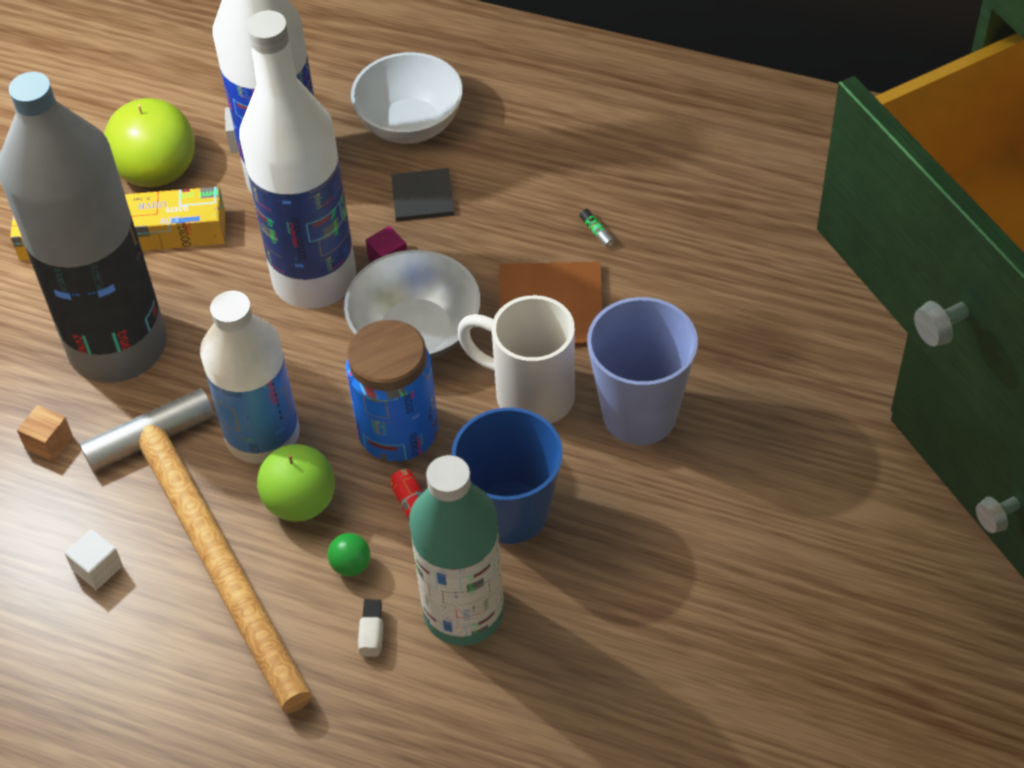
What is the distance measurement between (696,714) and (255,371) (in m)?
0.429

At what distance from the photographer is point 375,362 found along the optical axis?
1450 mm

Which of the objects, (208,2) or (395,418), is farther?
(208,2)

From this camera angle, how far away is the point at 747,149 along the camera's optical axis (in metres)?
1.725

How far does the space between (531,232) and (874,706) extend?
1.771ft

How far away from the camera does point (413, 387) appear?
145.7cm

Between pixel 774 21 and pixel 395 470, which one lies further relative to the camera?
pixel 774 21

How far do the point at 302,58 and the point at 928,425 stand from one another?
0.612 m

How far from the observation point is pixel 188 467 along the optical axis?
1.536m

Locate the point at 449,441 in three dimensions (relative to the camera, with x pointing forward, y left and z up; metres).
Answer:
(1.542, 0.052, -0.048)

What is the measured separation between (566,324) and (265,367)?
24.9 cm

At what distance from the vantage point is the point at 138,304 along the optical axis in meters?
1.538

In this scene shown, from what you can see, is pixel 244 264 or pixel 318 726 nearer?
pixel 318 726

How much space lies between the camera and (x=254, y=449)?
1.519 meters

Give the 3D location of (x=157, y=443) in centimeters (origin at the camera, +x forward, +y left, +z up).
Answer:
(152.0, 29.2, -4.9)

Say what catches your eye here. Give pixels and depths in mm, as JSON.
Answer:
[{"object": "plug", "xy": [371, 628], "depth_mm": 1421}, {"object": "block", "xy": [93, 559], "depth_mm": 1452}]

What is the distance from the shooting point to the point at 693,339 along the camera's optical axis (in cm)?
146.8

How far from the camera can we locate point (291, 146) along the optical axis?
1.474 m
